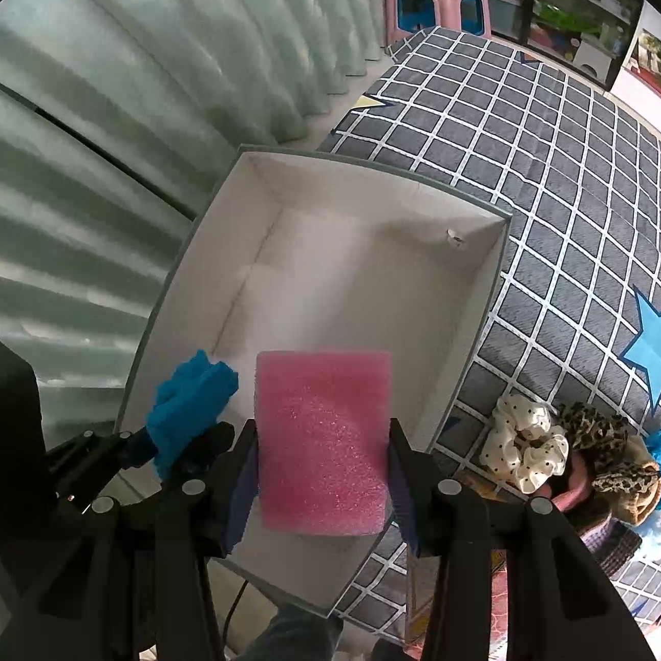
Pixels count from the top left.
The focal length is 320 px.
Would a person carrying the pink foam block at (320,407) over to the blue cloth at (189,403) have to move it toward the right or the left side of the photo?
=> left
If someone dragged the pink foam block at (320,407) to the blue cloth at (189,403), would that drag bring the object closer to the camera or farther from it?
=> farther
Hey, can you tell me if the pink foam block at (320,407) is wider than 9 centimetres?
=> no
